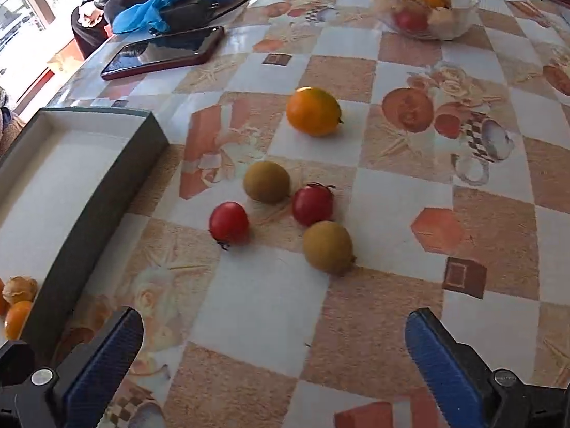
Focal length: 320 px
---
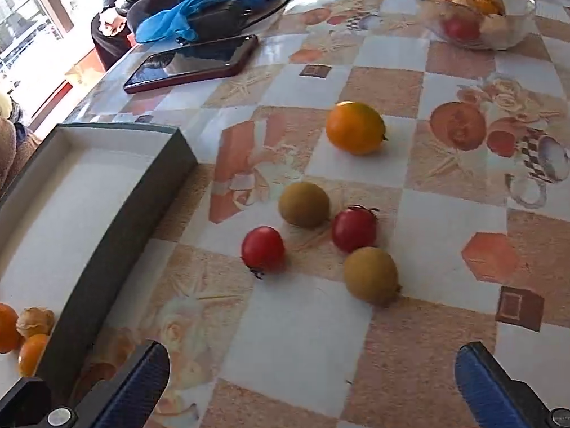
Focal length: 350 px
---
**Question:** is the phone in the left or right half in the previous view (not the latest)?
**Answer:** left

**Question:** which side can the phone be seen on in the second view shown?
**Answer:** left

